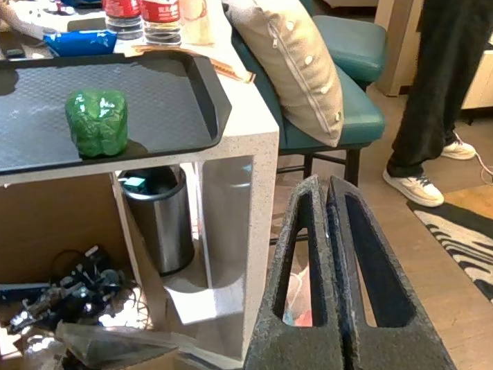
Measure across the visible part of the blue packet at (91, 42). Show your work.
True size ≈ 10.6 cm
Endpoints: (47, 45), (116, 41)
Size in the image = √((116 - 47)² + (45 - 41)²) = 69 px
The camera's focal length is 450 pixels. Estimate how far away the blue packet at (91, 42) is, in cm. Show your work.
Depth = focal length · true size / size in the image = 450 · 10.6 / 69 = 69.1 cm
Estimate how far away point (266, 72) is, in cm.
100.1
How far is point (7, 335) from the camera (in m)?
1.230
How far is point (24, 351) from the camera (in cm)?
122.0
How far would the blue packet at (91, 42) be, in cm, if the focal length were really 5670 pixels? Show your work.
Depth = focal length · true size / size in the image = 5670 · 10.6 / 69 = 871.0 cm
